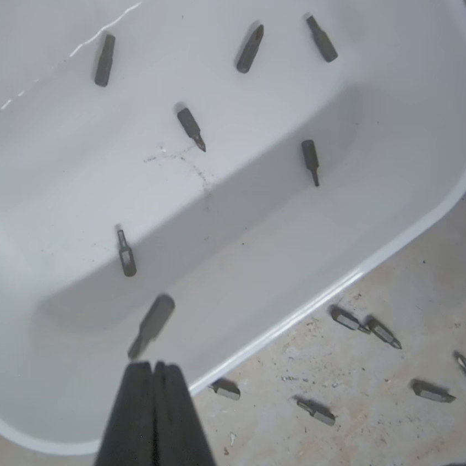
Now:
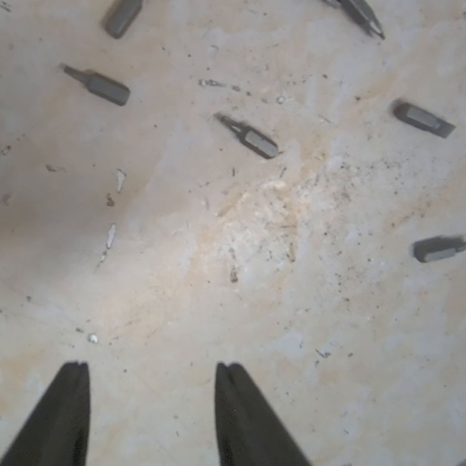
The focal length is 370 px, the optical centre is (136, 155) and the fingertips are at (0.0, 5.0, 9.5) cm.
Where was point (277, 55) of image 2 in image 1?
[331, 359]
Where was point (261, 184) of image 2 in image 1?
[324, 435]
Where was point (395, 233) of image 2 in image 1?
[420, 462]
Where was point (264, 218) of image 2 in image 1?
[327, 457]
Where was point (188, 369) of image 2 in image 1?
out of view
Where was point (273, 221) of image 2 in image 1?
[333, 459]
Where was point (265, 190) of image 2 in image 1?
[327, 438]
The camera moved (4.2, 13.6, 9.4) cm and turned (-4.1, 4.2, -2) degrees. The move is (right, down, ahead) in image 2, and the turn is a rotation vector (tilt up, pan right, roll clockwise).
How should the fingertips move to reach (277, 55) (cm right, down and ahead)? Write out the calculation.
Match in image 1: (331, 359)
Lens distortion: small, but non-square pixels can throw off triangulation
Estimated depth ≈ 14.0 cm
Right of the camera ≈ 5.3 cm
Down from the camera ≈ -3.6 cm
From the fingertips = (right, down, depth) − fingertips = (5.3, -3.6, 14.0) − (0.0, 5.0, 9.5) = (5.3, -8.6, 4.5) cm
If I closed now, would that point be between the fingertips? no
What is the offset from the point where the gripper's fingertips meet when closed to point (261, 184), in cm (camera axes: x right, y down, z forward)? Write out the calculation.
Match in image 1: (324, 435)
Lens distortion: small, but non-square pixels can throw off triangulation
Estimated depth ≈ 14.8 cm
Right of the camera = (x − centre x) × depth ÷ focal length = (261 − 136) × 14.8 ÷ 370 = 5.0 cm
Down from the camera = (y − centre y) × depth ÷ focal length = (184 − 155) × 14.8 ÷ 370 = 1.2 cm
From the fingertips = (right, down, depth) − fingertips = (5.0, 1.2, 14.8) − (0.0, 5.0, 9.5) = (5.0, -3.8, 5.3) cm
If I closed now, would that point be between the fingertips? no
